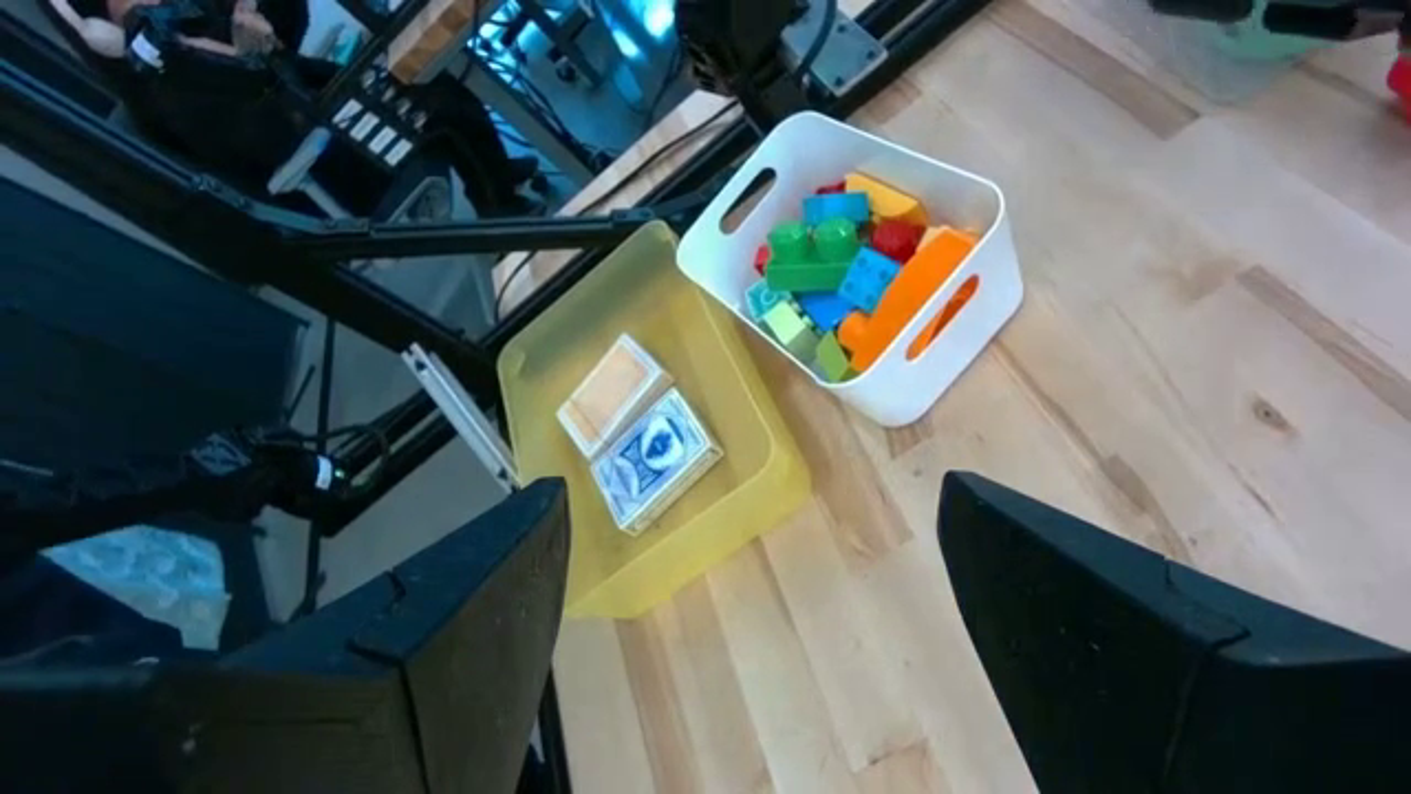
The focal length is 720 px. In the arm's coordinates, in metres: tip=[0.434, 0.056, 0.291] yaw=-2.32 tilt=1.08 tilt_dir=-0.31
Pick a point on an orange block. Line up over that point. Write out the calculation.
Orange block: at (869, 331)
Going straight down, the gripper lands at: (1153, 725)
Error right in the picture ≈ -0.075 m
Error up in the picture ≈ 0.206 m
Picture right, in the arm's axes = (cos(yaw), sin(yaw)) = (cos(-2.32), sin(-2.32)) = (-0.681, -0.732)
Picture up, in the arm's axes = (-sin(yaw), cos(yaw)) = (0.732, -0.681)
Move = error right · picture right + error up · picture up = -0.075 · (-0.681, -0.732) + 0.206 · (0.732, -0.681) = (0.202, -0.085) m
New position = tip + move = (0.434, 0.056) + (0.202, -0.085) = (0.636, -0.029) m
Length of the move = √(0.202² + (-0.085)²) = 0.219 m
Lined up before the move (within 0.02 m)? 0.219 ≥ 0.02, so no
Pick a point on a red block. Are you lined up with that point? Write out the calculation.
Red block: at (894, 234)
Going straight down, the gripper lands at: (1153, 725)
Error right in the picture ≈ -0.056 m
Error up in the picture ≈ 0.282 m
Picture right, in the arm's axes = (cos(yaw), sin(yaw)) = (cos(-2.32), sin(-2.32)) = (-0.681, -0.732)
Picture up, in the arm's axes = (-sin(yaw), cos(yaw)) = (0.732, -0.681)
Move = error right · picture right + error up · picture up = -0.056 · (-0.681, -0.732) + 0.282 · (0.732, -0.681) = (0.245, -0.151) m
New position = tip + move = (0.434, 0.056) + (0.245, -0.151) = (0.679, -0.095) m
Length of the move = √(0.245² + (-0.151)²) = 0.288 m
Lined up (within 0.02 m)? 0.288 ≥ 0.02, so no
